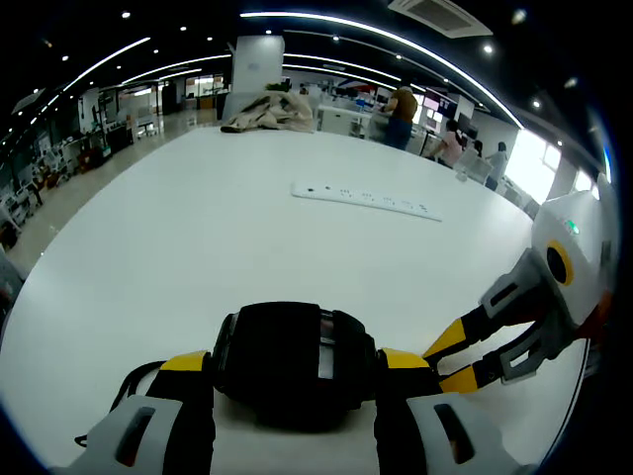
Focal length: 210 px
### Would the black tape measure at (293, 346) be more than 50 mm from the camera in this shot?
Yep

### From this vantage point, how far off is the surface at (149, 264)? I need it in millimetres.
It's about 187 mm away.

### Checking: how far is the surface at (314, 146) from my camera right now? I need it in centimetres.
That's 56.7 cm.

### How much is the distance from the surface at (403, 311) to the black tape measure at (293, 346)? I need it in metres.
Close to 0.162 m.

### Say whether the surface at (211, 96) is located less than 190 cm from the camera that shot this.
Nope

